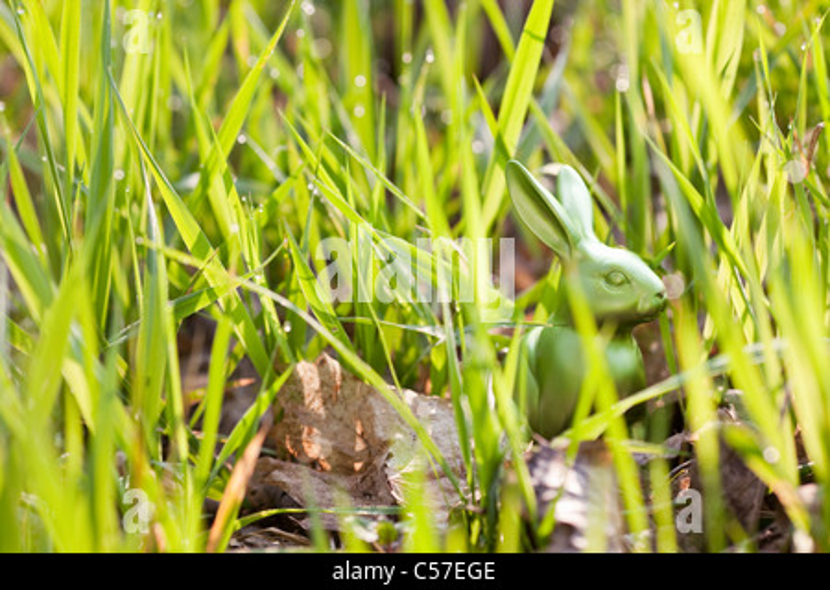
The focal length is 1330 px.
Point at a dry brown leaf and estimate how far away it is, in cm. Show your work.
Pixel: (353, 443)
Opposite edges: (270, 432), (462, 458)
Apparent size = sqrt((462 - 270)**2 + (458 - 432)**2) = 194 px
Real size ~ 7.6 cm
Distance = focal length * real size / apparent size = 1330 * 7.6 / 194 = 52.1 cm
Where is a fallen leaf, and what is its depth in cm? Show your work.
Pixel: (580, 498)
Opposite edges: (557, 448), (602, 550)
Apparent size = sqrt((602 - 557)**2 + (550 - 448)**2) = 111 px
Real size ~ 3.7 cm
Distance = focal length * real size / apparent size = 1330 * 3.7 / 111 = 44.3 cm
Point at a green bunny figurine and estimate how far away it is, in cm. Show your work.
Pixel: (602, 290)
Opposite edges: (569, 423), (572, 168)
Apparent size = sqrt((572 - 569)**2 + (423 - 168)**2) = 255 px
Real size ~ 9.7 cm
Distance = focal length * real size / apparent size = 1330 * 9.7 / 255 = 50.6 cm
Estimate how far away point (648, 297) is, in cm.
49.8
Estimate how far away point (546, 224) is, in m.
0.514
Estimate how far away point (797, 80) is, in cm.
65.2
